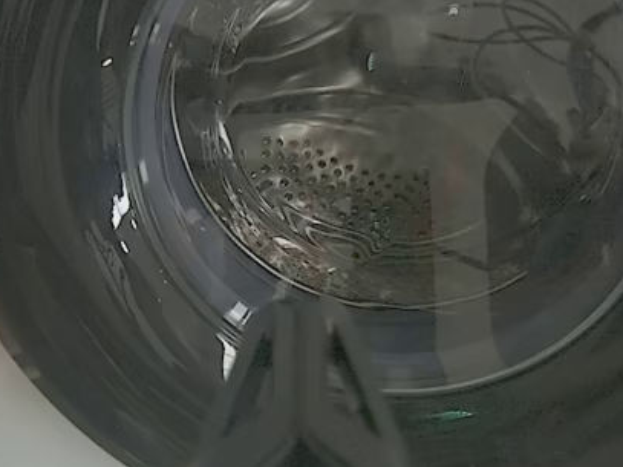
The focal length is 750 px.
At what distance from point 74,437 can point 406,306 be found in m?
0.232

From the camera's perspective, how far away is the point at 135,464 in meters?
0.437

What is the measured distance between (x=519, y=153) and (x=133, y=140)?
0.670 feet

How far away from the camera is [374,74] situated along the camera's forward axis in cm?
38.8

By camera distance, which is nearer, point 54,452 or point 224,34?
point 224,34

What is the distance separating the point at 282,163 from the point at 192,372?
12.7cm

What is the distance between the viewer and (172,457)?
1.411 feet

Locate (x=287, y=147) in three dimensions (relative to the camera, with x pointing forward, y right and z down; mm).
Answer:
(411, -13, -47)

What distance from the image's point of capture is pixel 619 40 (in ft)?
1.152

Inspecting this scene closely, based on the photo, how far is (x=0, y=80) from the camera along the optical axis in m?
0.350

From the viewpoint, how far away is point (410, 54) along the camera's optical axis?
380 mm

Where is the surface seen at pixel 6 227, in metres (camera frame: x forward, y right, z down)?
(0.385, -0.156, -0.003)

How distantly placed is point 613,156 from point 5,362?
37.7 centimetres

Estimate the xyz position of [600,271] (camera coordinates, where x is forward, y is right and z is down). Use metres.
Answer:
(0.395, 0.153, 0.020)

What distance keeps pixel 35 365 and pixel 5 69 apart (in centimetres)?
16.4

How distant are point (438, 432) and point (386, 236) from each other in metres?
0.112

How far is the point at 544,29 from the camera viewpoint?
0.359 m

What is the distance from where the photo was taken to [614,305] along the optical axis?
39.0cm

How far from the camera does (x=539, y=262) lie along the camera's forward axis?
0.411 m
